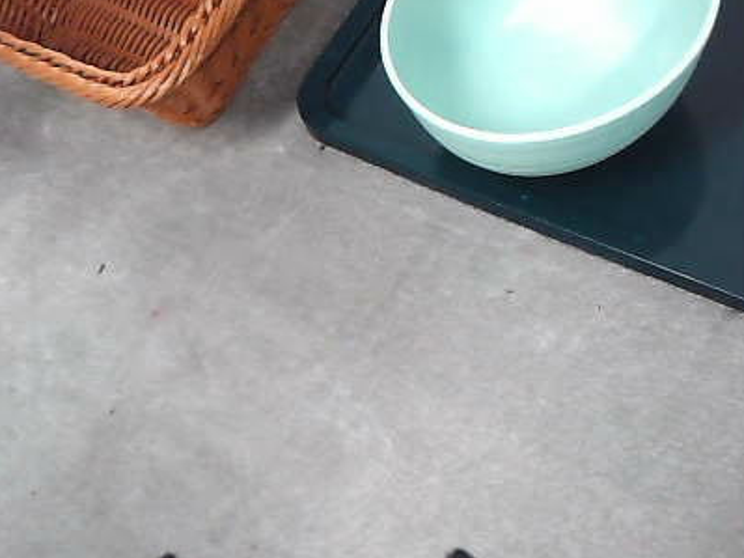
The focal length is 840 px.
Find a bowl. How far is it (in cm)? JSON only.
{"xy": [547, 43], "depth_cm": 36.2}
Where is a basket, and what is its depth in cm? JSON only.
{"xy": [120, 8], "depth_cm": 45.9}
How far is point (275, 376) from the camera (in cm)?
35.5
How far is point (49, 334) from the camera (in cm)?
40.5
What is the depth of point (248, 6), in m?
0.384
